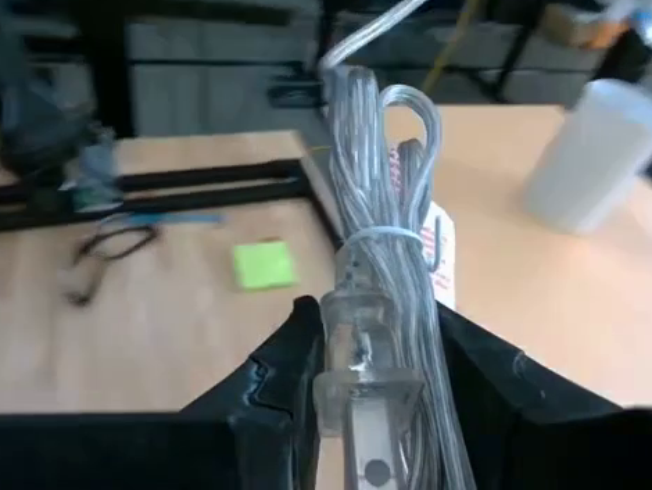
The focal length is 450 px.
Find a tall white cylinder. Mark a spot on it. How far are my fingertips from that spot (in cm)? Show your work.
Where the fingertips would meet: at (376, 318), depth ≈ 10.9 cm
Tall white cylinder: at (594, 154), depth ≈ 75.5 cm
Ahead = object depth − fingertip depth = 75.5 − 10.9 = 64.6 cm
Right of the fingertips ≈ 43.1 cm
Down from the fingertips ≈ -16.6 cm
Total distance = √(ahead² + right² + down²) = √(64.6² + 43.1² + (-16.6)²) = 79.4 cm
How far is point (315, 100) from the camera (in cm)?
256.5
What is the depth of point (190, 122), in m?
2.178
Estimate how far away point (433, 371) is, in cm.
8.8
